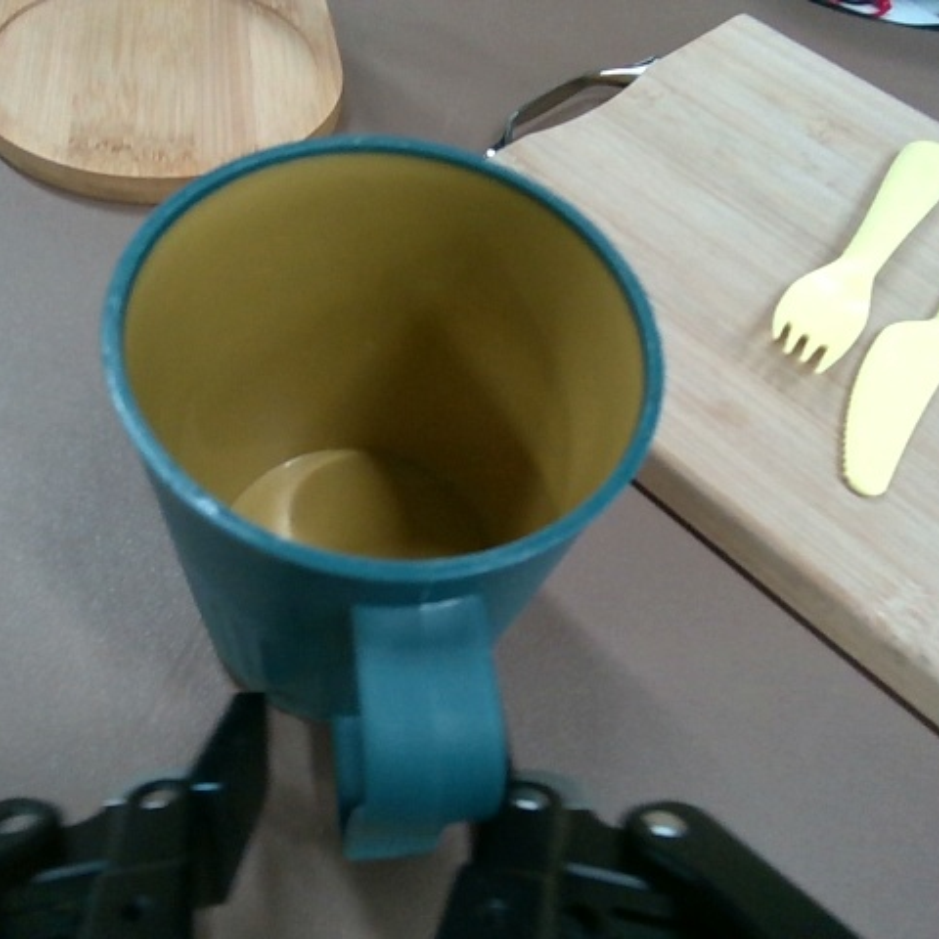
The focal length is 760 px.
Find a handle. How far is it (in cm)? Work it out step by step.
Location: (924, 167)
Edge pixels: (879, 189), (919, 220)
Span in pixels = √((919 − 879)² + (220 − 189)²) = 51 px
True span ≈ 1.8 cm
Depth = focal length × true span ÷ span in pixels = 760 × 1.8 ÷ 51 = 26.8 cm
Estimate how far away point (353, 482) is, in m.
0.207
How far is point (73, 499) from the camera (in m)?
0.197
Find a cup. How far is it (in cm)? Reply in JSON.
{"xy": [380, 353], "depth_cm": 17.6}
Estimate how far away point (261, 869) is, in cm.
15.8
